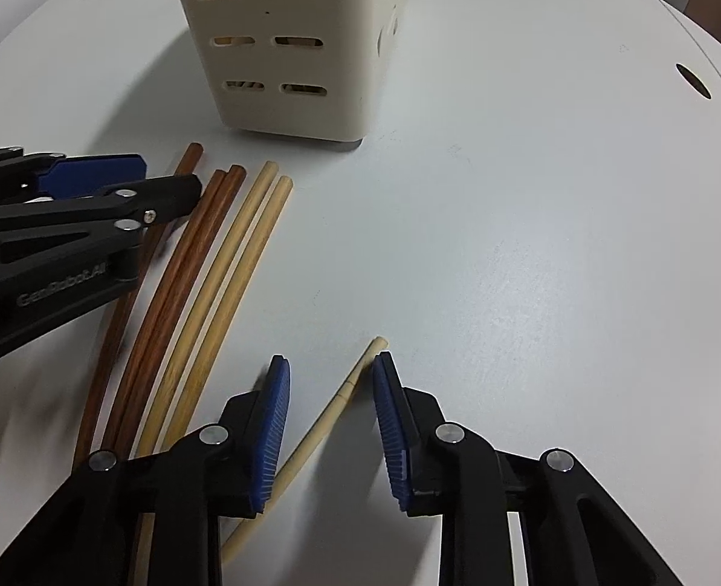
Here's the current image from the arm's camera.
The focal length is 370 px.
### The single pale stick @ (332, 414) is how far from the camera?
about 12.0cm

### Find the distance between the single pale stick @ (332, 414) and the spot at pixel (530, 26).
about 32.1cm

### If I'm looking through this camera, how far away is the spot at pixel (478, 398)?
about 12.5cm

